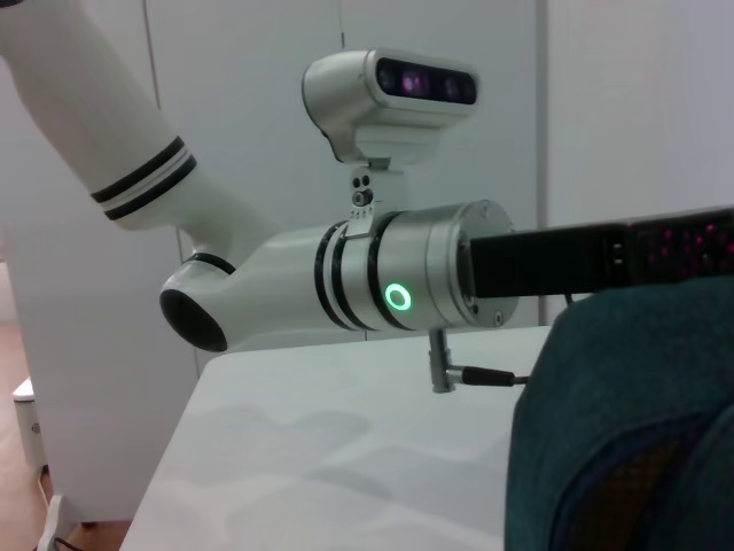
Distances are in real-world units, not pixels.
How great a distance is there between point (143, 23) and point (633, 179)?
0.809 m

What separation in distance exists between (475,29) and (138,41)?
1.861ft

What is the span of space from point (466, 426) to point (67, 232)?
98.7cm

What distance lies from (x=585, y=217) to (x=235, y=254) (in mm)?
813

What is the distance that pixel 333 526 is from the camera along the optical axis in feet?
1.376

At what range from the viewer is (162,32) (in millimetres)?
1160

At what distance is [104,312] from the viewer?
1.341 m

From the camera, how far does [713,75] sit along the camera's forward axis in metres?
0.778

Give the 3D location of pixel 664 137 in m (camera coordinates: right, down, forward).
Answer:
(0.367, -0.178, 0.887)

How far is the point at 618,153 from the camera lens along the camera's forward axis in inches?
39.61

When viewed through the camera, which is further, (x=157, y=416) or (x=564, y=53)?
(x=157, y=416)

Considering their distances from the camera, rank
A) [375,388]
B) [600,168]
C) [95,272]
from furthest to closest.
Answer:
[95,272]
[600,168]
[375,388]

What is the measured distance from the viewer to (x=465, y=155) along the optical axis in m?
1.276

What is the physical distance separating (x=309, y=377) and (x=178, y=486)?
210mm

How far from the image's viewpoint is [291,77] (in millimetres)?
1207

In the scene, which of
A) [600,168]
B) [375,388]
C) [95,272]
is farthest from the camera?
[95,272]

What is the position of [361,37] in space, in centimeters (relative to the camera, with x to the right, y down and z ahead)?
(-2.2, -41.1, 119.2)

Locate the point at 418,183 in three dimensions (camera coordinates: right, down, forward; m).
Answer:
(0.080, -0.176, 1.289)

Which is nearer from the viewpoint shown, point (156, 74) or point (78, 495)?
point (156, 74)

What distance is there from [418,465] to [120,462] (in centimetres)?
112.7

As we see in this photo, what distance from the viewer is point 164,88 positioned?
1.195 m

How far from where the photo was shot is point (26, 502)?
1.563 m
